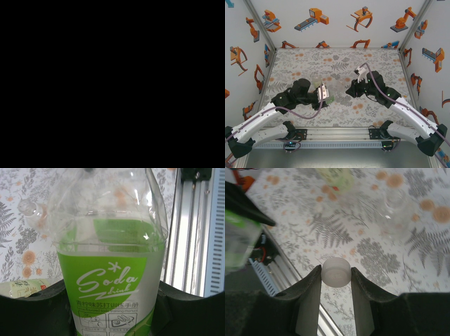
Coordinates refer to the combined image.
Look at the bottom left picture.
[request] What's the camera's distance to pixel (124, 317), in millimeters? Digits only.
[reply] 72
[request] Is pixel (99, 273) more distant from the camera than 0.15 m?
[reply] Nope.
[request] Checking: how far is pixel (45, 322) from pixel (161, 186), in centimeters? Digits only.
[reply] 41.3
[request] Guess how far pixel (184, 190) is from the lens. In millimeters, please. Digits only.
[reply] 364
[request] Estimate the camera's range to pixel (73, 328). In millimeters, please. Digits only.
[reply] 95
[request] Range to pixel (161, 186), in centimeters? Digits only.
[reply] 37.3
